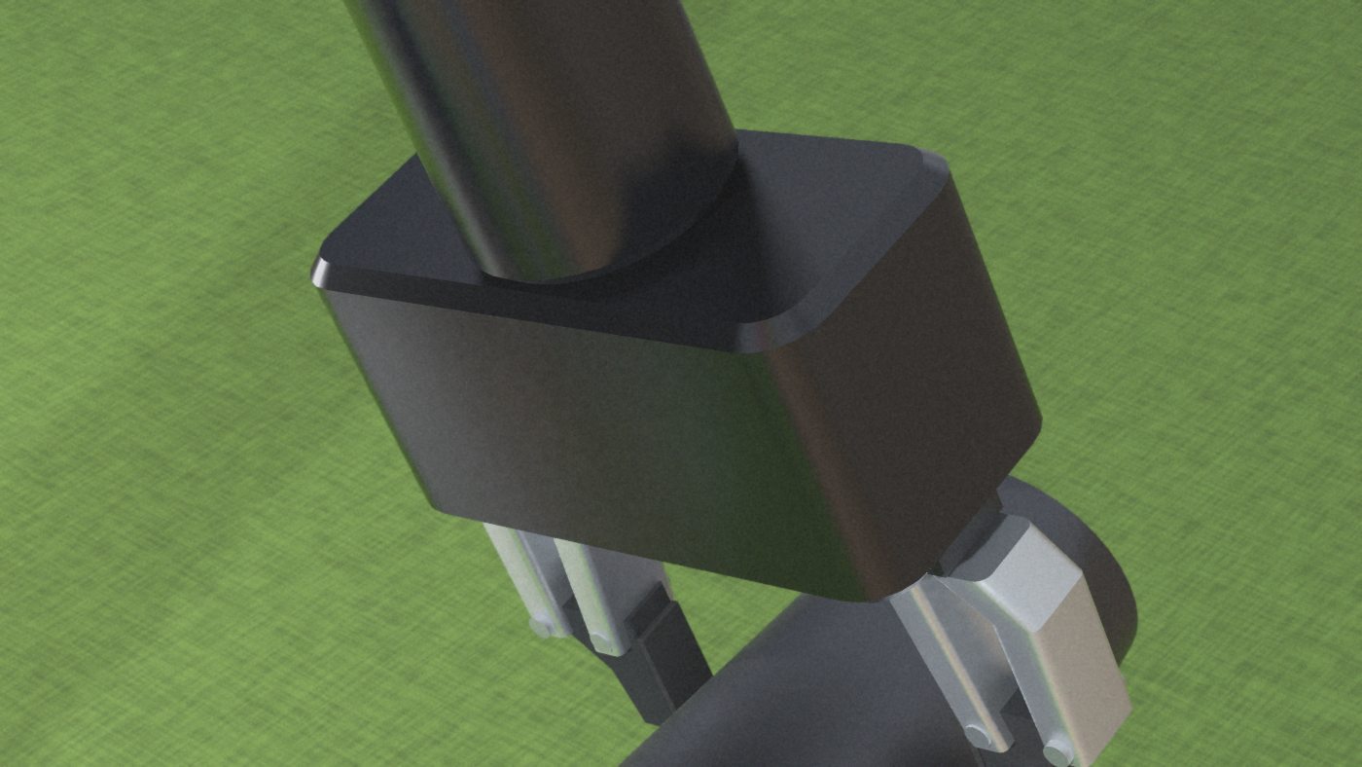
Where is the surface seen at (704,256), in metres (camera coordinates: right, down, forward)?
(0.003, -0.018, 0.436)

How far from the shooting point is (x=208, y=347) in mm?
1317

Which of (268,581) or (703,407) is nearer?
(703,407)

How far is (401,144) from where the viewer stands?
1467 mm

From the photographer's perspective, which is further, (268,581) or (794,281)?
(268,581)

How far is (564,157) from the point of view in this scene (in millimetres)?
428

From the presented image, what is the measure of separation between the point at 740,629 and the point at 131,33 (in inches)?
23.75

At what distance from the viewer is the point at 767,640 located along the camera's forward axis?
513mm

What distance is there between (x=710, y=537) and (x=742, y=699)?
0.053m

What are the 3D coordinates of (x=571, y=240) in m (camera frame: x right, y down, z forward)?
(-0.016, -0.020, 0.436)

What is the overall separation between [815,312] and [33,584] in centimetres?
81.0

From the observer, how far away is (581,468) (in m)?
0.463

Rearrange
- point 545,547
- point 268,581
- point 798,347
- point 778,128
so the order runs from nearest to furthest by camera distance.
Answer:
1. point 798,347
2. point 545,547
3. point 268,581
4. point 778,128

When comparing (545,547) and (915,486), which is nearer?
(915,486)

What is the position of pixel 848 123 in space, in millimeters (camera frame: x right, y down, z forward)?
(80, -125, 1468)

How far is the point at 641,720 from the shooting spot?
1.093 metres

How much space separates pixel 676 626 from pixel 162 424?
0.766 m

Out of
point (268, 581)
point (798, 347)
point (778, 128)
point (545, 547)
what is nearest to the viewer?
point (798, 347)

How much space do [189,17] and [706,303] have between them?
1210 mm

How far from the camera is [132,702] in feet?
3.652

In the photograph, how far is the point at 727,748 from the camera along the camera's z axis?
48.8 cm

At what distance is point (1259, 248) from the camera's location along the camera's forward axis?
53.34 inches

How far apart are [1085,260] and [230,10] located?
0.502 meters
